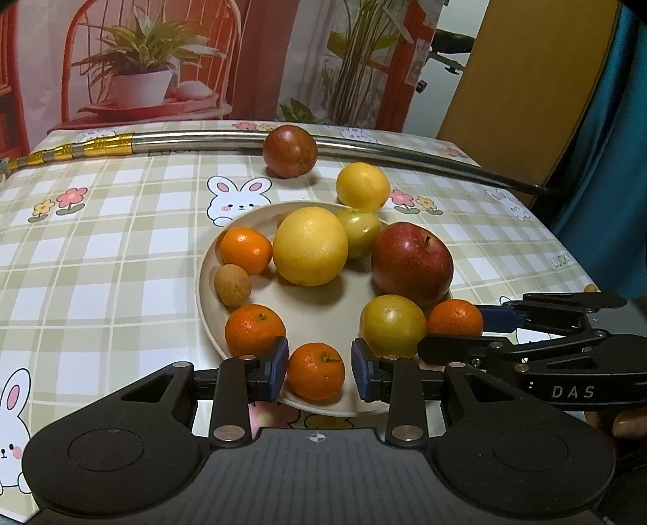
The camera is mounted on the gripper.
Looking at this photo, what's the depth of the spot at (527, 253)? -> 0.368 m
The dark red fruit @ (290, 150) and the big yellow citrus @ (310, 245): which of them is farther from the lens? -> The dark red fruit
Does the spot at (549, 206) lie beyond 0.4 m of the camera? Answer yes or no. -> Yes
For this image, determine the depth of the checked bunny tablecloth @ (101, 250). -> 0.215 m
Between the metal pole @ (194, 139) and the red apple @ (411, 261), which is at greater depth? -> The metal pole
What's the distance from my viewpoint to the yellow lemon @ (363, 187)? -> 0.297 m
